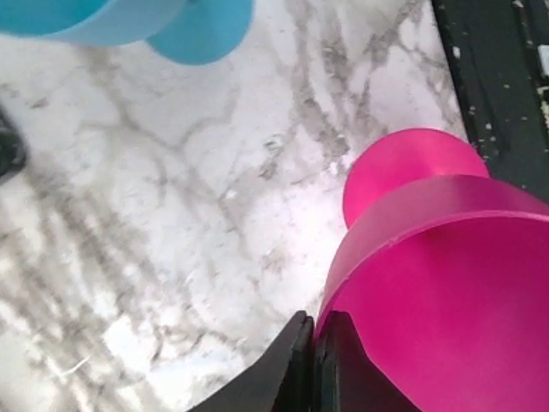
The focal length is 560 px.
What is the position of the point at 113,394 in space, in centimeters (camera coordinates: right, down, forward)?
(-11.4, 13.5, 40.1)

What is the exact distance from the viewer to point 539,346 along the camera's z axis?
6.32 inches

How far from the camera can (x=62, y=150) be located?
14.84 inches

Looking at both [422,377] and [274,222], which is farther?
[274,222]

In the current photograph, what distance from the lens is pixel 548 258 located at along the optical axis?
0.156 metres

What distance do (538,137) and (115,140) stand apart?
0.866ft

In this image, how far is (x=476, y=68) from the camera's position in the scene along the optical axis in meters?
0.325

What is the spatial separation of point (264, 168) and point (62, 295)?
0.547 ft

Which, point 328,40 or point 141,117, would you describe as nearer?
point 328,40

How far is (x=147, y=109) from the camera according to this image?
36.3 cm

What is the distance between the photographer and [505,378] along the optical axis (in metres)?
0.166

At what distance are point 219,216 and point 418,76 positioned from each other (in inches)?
5.98

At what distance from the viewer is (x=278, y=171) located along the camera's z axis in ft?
1.164

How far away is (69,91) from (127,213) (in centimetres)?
8.3

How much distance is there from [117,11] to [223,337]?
240 millimetres

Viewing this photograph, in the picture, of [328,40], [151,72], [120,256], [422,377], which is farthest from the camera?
[120,256]

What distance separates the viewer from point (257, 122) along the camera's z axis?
1.156ft

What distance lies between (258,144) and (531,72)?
0.559ft

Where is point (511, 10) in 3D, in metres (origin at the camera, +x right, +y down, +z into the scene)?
(0.138, -0.114, 0.317)

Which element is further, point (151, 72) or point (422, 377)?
point (151, 72)

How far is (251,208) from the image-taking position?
14.24 inches

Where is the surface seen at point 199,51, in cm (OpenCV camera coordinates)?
(-4.4, -9.2, 35.0)

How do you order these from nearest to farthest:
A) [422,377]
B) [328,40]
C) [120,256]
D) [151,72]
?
[422,377], [328,40], [151,72], [120,256]
